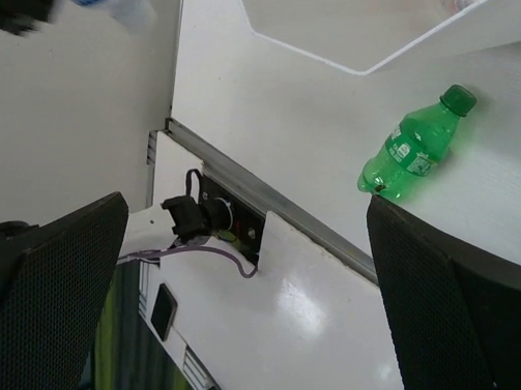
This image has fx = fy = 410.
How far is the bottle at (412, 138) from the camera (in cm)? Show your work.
True span ≈ 5.6 cm
Edges: (397, 126), (439, 161)
Span in the image = √((439 - 397)² + (161 - 126)²) = 55 px
Depth = focal length × true span / span in the image = 410 × 5.6 / 55 = 41.7 cm
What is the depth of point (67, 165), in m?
0.879
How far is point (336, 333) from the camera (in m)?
0.615
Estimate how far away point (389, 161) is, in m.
0.453
